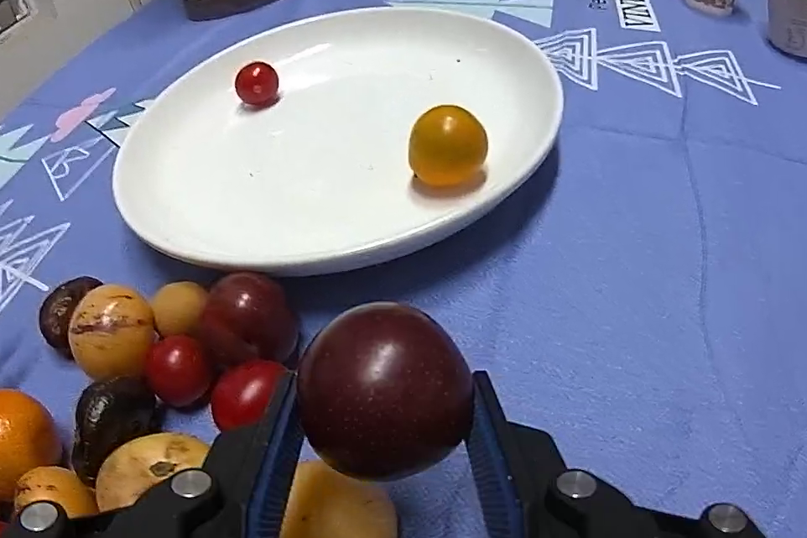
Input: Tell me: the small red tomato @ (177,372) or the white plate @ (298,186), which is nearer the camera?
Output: the small red tomato
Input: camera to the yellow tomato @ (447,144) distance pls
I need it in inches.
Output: about 9.0 inches
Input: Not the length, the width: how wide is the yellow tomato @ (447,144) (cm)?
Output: about 3.7 centimetres
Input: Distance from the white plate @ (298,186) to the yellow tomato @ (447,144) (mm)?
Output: about 87 millimetres
